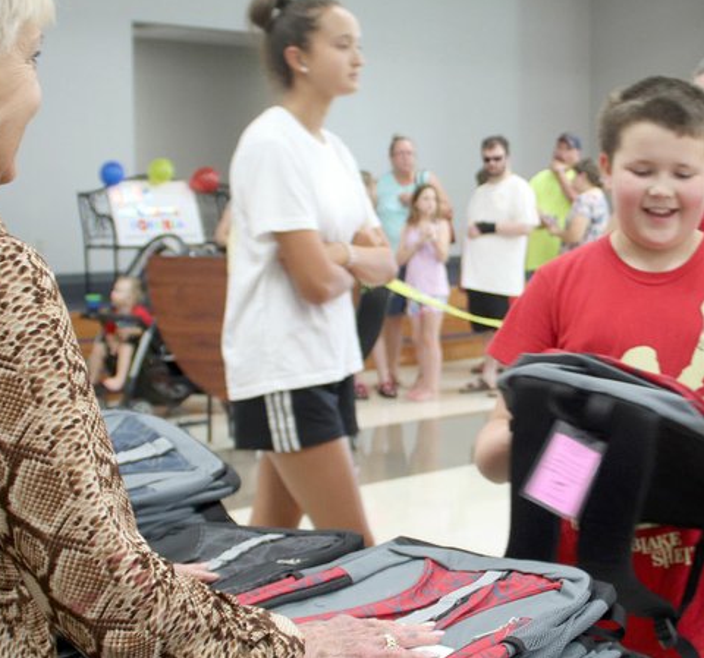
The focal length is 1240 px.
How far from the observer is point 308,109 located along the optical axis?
2.69m

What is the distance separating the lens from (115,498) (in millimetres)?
967

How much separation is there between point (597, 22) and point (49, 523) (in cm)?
1516

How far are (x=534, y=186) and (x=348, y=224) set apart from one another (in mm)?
6456

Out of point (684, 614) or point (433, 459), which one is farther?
point (433, 459)

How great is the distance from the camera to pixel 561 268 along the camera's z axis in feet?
6.20

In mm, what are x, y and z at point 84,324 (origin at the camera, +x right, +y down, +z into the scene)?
(-1923, -33, 8824)

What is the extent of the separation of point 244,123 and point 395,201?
5.05 metres

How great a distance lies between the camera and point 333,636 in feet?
3.85

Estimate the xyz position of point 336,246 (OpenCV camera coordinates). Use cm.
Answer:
(-3, -17, 266)

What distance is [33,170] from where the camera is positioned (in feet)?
32.3

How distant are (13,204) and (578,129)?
7.69 meters

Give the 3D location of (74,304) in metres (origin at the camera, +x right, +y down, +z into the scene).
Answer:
(-2.23, -0.20, 9.87)

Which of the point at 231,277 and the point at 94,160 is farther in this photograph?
the point at 94,160

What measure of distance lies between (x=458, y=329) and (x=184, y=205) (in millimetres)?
2729

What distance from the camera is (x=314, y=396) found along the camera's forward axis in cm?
262

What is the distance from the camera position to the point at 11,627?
99cm

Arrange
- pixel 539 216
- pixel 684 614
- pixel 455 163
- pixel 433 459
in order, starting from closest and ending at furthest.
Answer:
pixel 684 614 < pixel 433 459 < pixel 539 216 < pixel 455 163

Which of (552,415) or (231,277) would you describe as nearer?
(552,415)

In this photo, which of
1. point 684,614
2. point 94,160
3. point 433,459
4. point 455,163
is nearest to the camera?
point 684,614

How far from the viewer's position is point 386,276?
277cm

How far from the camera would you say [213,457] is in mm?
1907

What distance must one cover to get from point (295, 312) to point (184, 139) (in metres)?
10.8
